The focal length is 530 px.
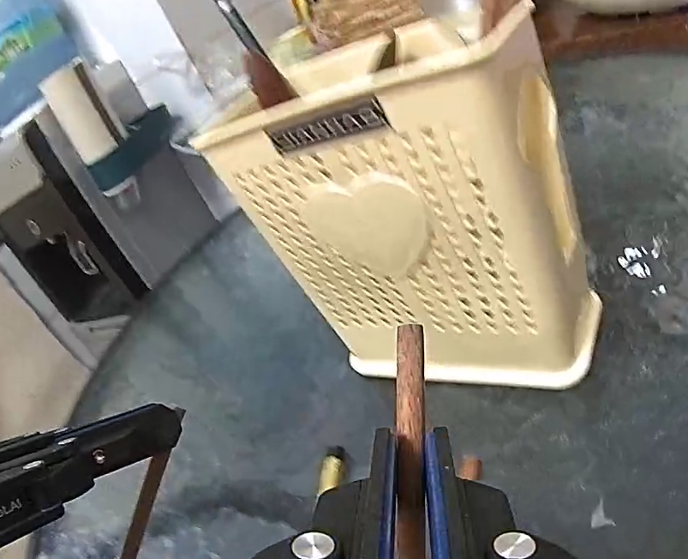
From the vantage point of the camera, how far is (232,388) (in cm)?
34.7

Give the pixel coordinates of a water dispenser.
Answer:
[5,37]

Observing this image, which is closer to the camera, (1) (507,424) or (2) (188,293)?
(1) (507,424)

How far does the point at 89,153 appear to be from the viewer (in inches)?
31.65

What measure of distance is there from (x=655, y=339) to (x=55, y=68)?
1031 mm

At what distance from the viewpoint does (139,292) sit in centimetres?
94.5

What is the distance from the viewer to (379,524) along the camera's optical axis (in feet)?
0.28

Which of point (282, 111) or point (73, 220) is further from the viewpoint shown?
point (73, 220)

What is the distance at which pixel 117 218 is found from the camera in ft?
2.96

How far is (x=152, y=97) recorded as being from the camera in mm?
950

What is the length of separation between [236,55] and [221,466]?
79.3 cm

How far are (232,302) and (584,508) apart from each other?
0.33 metres

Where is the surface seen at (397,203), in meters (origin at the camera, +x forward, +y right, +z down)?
(0.191, 0.019, -0.028)

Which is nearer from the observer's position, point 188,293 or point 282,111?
point 282,111

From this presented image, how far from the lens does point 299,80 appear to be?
10.07 inches

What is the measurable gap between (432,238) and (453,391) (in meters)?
0.09

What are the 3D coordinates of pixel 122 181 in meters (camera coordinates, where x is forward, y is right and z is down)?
(0.838, -0.380, -0.169)

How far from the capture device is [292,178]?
211mm

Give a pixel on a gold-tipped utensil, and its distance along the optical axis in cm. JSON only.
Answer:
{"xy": [332, 469], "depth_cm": 25.0}

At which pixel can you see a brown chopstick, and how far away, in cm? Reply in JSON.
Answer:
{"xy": [409, 404], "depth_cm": 13.6}
